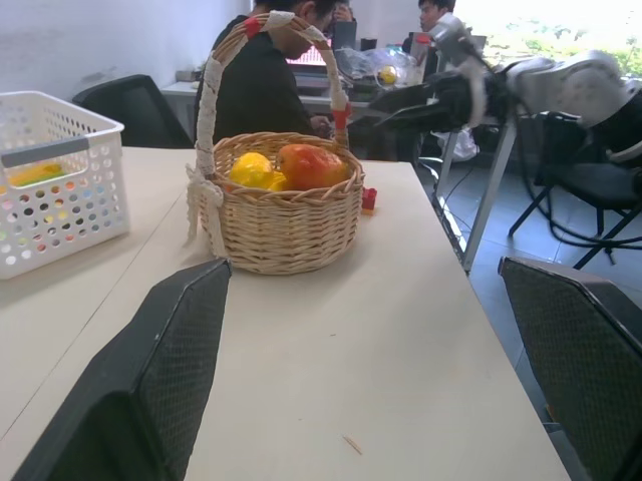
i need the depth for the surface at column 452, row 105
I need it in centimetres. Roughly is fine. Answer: 40
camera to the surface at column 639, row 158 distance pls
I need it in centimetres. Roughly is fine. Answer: 39
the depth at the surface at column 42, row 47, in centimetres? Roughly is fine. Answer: 90
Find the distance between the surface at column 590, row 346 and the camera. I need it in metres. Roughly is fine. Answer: 0.07
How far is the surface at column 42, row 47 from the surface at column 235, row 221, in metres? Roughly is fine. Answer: 0.85
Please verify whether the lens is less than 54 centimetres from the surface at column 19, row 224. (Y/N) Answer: Y.
